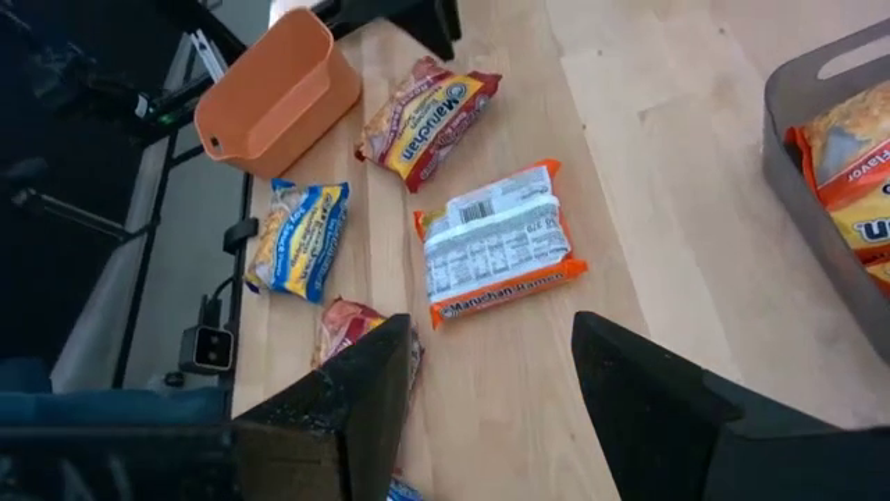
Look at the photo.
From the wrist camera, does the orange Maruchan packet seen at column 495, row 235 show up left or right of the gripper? Right
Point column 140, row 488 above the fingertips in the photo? No
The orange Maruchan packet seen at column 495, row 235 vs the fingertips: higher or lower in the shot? Higher
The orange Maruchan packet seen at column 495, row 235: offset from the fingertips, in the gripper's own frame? Right 30 millimetres, then down 61 millimetres, then forward 260 millimetres
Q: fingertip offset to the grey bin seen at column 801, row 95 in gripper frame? Right 221 millimetres, then up 51 millimetres, then forward 212 millimetres
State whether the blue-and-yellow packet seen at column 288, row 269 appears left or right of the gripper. Left
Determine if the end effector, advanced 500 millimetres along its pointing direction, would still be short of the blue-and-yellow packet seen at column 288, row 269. No
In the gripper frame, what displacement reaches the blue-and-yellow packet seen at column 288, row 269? Left 176 millimetres, then down 124 millimetres, then forward 338 millimetres
